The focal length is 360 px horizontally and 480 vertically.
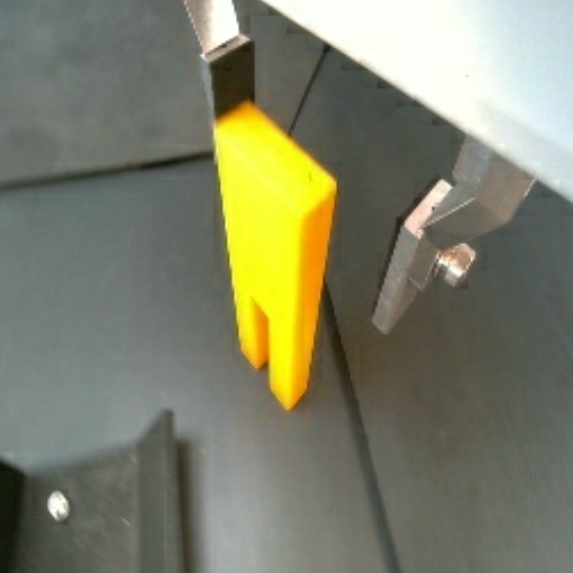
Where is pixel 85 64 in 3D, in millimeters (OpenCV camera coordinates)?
(-183, -151, 319)

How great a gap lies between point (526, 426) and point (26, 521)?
0.28 metres

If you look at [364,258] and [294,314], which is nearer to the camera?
[294,314]

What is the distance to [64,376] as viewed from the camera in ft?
0.84

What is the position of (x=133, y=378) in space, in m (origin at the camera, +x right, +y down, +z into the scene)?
(-0.112, 0.051, 0.257)

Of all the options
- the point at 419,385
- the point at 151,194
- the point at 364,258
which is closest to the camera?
the point at 419,385

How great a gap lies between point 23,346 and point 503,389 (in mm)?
324

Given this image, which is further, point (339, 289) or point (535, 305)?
point (339, 289)

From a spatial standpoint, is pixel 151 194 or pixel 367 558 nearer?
pixel 367 558

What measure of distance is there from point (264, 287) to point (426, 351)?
4.22 inches

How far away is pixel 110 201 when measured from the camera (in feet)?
1.08

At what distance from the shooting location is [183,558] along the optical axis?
210mm

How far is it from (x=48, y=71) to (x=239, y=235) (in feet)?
0.88

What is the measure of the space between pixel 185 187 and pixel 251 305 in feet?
0.55

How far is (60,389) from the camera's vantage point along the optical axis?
252 mm

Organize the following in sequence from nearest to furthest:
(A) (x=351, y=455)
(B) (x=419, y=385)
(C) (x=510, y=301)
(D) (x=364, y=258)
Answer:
(C) (x=510, y=301), (B) (x=419, y=385), (A) (x=351, y=455), (D) (x=364, y=258)

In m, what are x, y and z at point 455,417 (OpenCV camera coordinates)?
(0.095, 0.055, 0.200)

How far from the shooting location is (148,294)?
0.945ft

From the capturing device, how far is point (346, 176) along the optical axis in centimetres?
29.4

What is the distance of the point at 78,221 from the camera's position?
31.9 cm

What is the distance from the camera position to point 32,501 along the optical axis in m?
0.21

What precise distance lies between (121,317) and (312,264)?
0.19 meters

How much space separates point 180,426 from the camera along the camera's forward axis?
24.4 centimetres
